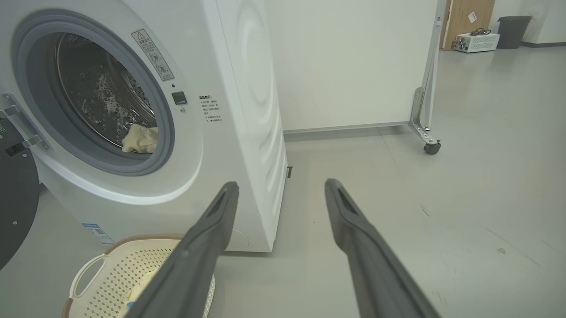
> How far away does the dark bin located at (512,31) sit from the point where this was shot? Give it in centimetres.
Its depth is about 191.3 centimetres.
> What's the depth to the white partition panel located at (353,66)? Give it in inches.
About 34.2 inches.
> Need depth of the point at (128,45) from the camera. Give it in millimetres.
Roughly 340 millimetres.
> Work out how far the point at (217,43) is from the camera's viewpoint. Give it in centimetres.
I'd say 31.7 centimetres.
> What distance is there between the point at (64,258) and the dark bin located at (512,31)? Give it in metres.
The distance is about 3.471 metres.
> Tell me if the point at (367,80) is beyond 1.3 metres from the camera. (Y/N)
N.
